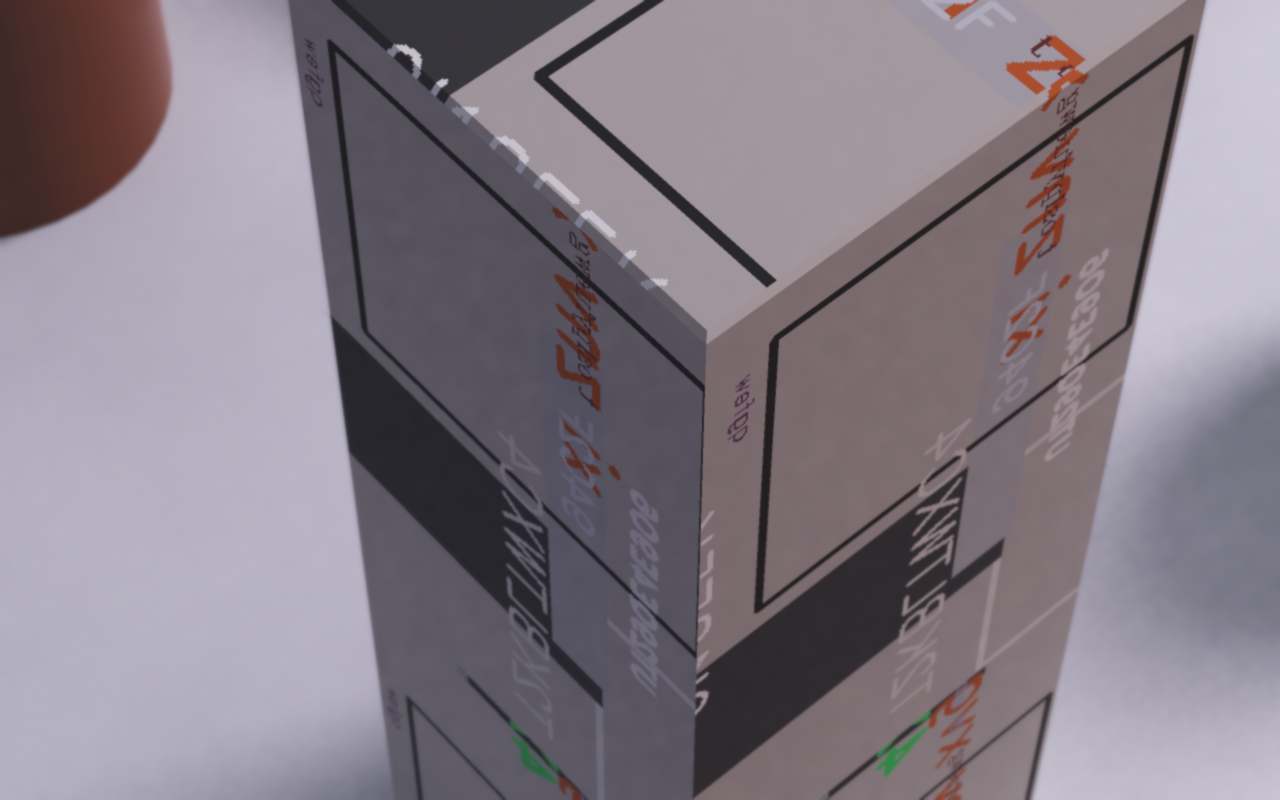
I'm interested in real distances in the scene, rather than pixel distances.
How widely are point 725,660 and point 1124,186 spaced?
71mm

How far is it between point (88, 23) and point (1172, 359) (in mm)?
196

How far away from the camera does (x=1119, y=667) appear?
0.523 metres

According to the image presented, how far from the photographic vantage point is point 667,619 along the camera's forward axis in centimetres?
36.3

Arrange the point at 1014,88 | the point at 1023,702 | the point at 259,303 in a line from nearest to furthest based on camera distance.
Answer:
the point at 1014,88 → the point at 1023,702 → the point at 259,303

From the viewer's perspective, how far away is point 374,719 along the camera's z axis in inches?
20.35

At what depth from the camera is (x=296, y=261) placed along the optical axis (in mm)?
570

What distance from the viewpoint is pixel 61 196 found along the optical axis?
1.871ft

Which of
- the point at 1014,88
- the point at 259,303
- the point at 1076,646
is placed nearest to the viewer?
the point at 1014,88

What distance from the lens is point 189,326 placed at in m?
0.562

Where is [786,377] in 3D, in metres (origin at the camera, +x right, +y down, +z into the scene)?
(0.015, -0.002, 0.330)

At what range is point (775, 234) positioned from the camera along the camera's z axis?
319 millimetres

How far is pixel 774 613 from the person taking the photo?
36.9cm

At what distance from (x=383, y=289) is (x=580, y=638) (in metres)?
0.050

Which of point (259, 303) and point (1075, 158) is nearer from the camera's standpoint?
point (1075, 158)

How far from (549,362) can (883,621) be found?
71 mm

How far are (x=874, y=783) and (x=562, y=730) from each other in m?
0.047

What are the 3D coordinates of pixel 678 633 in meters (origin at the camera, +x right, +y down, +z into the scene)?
(0.004, 0.026, 0.362)

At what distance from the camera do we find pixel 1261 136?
1.924 ft

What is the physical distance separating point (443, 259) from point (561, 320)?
0.023 m

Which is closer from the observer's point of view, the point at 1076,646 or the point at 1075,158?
the point at 1075,158

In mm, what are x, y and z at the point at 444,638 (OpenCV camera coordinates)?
(-26, 32, 432)
